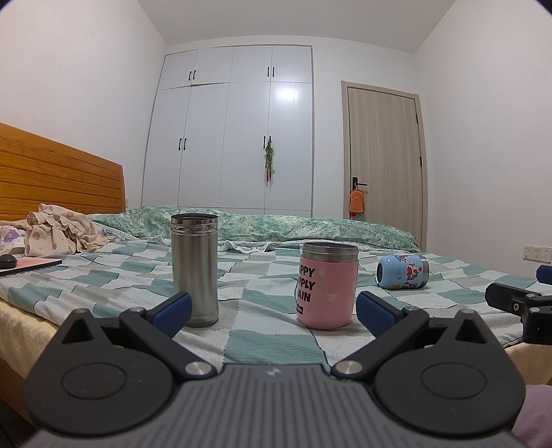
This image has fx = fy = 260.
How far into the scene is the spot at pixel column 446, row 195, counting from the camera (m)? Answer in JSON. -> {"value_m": 2.03}
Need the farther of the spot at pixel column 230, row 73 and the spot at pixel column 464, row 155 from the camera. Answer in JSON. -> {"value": "spot at pixel column 230, row 73"}
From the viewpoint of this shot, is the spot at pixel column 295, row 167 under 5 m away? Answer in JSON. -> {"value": true}
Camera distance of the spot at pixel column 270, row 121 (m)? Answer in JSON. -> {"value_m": 2.35}
